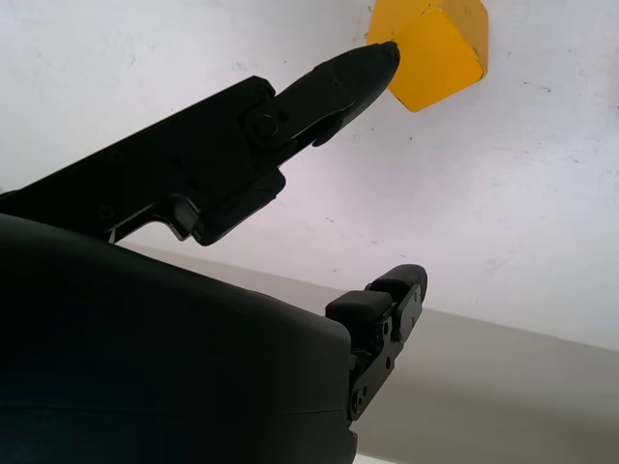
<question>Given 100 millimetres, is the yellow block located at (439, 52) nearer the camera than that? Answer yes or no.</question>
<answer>No</answer>
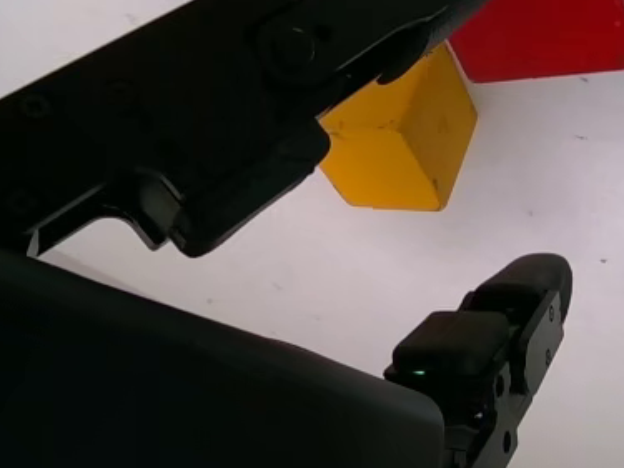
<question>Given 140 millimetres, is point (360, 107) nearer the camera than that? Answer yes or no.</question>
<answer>No</answer>
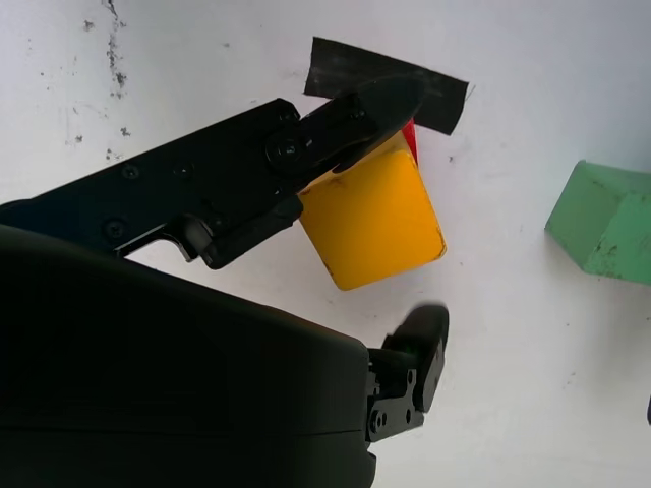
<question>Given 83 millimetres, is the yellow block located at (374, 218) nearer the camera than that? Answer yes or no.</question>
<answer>No</answer>
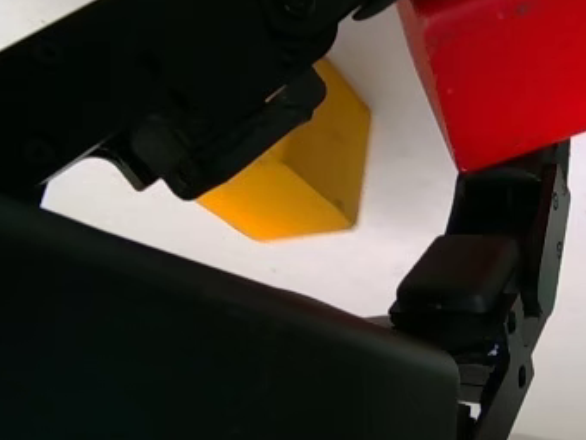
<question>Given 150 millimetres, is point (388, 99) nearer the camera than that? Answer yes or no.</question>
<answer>No</answer>
